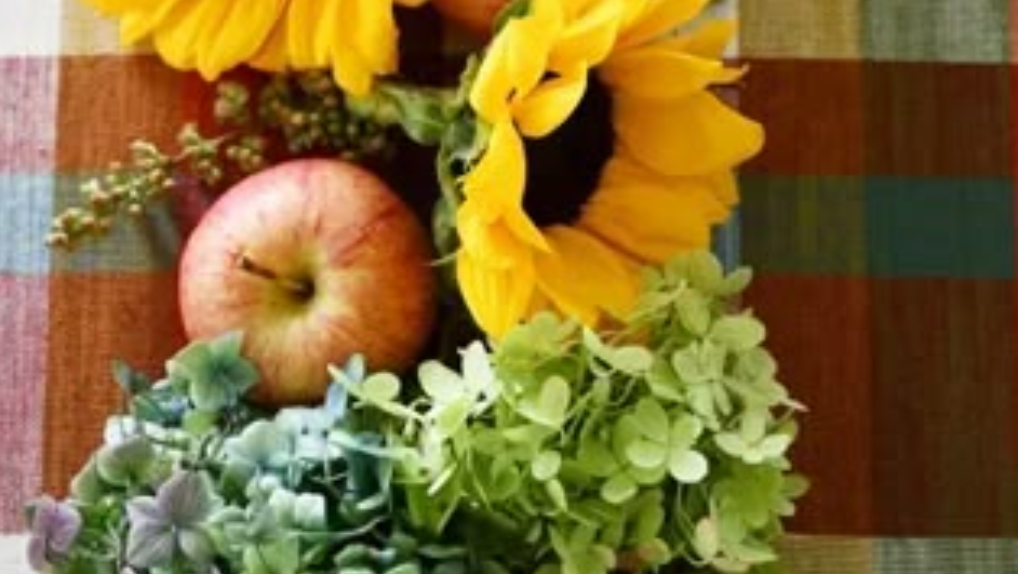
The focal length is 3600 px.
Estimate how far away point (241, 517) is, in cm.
96.3
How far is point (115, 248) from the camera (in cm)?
104.9
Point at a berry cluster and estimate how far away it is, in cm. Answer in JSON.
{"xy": [153, 179], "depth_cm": 102.7}
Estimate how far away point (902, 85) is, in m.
1.057
